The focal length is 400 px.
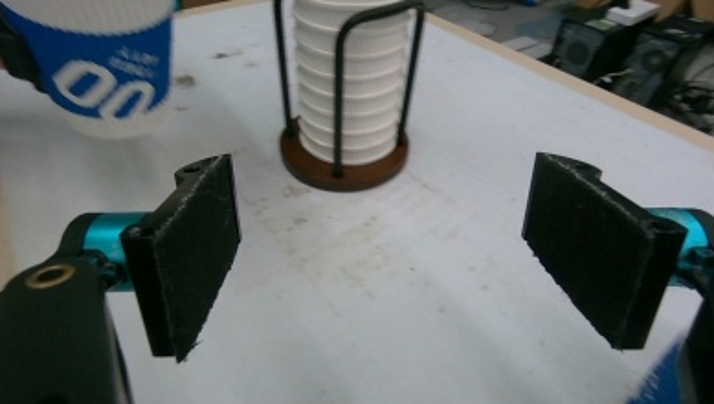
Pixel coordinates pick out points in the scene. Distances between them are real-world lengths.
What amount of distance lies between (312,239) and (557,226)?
0.187 metres

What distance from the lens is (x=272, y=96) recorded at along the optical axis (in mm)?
394

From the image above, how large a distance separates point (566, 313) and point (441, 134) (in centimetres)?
18.3

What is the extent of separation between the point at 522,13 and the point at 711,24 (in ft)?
3.770

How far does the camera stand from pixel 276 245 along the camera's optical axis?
10.26 inches

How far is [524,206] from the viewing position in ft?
0.971

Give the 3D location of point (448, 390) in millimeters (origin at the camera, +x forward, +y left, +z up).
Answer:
(200, -46, -94)

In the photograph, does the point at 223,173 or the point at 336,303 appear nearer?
the point at 223,173

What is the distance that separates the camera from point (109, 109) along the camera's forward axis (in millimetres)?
197

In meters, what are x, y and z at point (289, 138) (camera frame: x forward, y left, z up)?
(0.325, 0.055, 0.052)

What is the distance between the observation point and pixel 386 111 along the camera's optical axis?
0.926 feet

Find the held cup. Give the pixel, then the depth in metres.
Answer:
[100, 54], 0.176 metres

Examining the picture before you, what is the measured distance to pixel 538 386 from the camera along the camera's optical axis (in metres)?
0.203

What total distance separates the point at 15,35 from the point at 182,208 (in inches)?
6.35

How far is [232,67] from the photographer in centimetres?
43.8

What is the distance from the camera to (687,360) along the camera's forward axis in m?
0.068

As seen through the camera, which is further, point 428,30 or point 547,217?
point 428,30

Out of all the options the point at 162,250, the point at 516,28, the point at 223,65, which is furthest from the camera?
the point at 516,28
